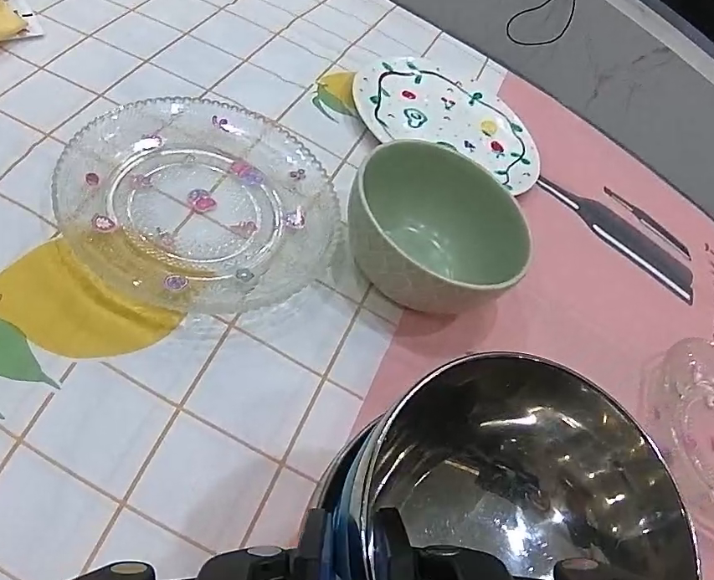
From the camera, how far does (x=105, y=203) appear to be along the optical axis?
290 millimetres

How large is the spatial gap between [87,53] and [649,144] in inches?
56.52

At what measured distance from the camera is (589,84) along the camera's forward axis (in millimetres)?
1406

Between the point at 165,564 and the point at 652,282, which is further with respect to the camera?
the point at 652,282

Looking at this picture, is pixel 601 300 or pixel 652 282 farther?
pixel 652 282

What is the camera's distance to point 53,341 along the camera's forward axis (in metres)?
0.24

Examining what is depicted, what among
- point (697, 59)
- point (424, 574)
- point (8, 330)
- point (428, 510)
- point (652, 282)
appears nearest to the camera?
point (424, 574)

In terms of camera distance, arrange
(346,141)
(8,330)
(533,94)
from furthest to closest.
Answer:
(533,94), (346,141), (8,330)

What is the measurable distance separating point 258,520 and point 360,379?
8.5cm

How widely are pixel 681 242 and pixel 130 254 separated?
450 mm

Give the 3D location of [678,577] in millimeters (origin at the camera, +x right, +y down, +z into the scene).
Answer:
(103, 88, 163)

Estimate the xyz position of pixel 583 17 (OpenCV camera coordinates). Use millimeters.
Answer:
(518, -650, 1299)

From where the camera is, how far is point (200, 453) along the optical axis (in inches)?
9.47

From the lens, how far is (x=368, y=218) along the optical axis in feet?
0.92

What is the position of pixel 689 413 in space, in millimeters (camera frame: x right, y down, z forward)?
(223, 77, 371)

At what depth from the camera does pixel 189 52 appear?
0.39 metres

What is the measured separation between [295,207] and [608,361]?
0.694 ft

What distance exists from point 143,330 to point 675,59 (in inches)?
56.56

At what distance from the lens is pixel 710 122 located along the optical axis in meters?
1.33

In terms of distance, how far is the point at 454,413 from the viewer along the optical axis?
18.3cm

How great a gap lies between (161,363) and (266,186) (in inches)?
4.90

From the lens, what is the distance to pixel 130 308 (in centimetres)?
26.6

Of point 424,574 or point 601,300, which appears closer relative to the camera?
point 424,574
